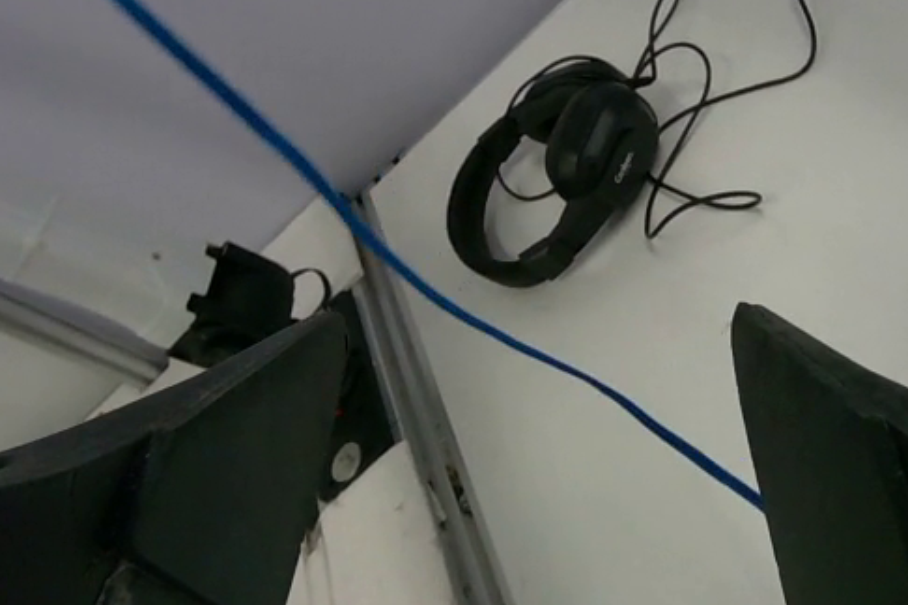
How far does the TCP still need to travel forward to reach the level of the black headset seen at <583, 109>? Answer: 290 millimetres
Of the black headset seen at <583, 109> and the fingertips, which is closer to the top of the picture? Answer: the black headset seen at <583, 109>
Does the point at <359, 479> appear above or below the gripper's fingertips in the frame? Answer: below
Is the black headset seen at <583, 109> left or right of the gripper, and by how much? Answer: 20 millimetres to the right
